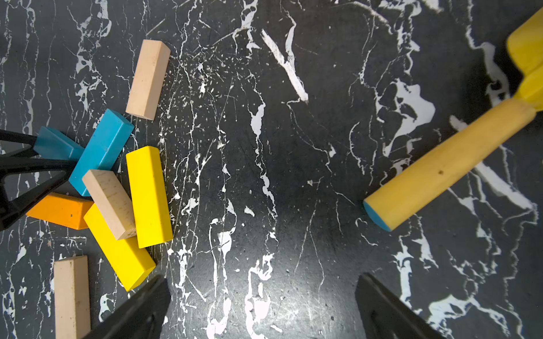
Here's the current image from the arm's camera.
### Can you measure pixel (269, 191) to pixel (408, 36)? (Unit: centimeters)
16.3

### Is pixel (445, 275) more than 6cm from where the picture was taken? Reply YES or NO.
YES

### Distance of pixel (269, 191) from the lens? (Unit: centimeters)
17.4

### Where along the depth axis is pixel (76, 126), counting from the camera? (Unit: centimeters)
23.6

